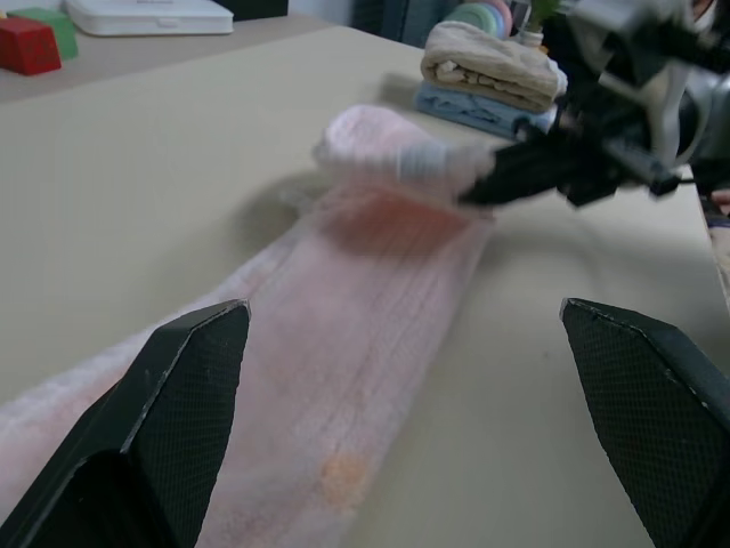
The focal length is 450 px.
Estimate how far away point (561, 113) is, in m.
0.27
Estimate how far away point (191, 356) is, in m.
0.07
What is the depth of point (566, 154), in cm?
26.4
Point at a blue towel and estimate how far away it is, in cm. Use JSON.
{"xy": [475, 111], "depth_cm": 52.5}
